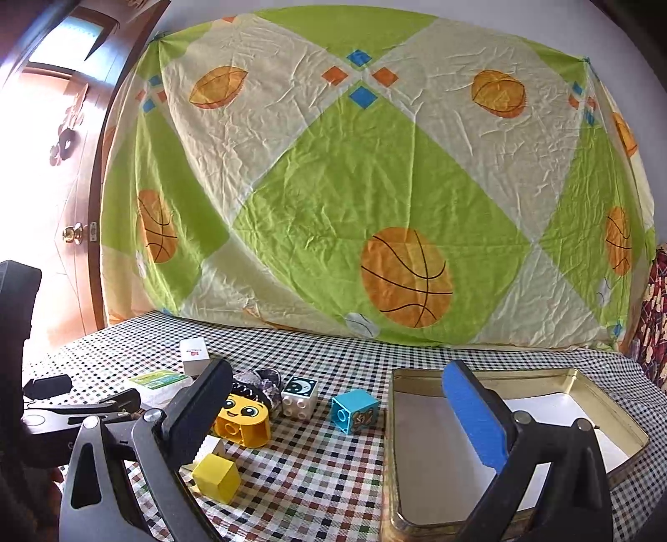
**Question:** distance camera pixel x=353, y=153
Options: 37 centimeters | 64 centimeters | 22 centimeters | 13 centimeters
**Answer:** 37 centimeters

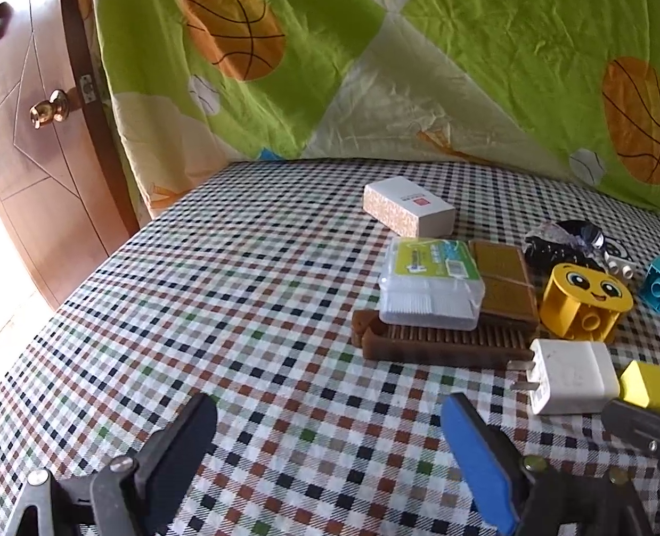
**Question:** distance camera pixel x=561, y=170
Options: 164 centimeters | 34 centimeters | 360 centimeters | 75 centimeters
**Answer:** 34 centimeters

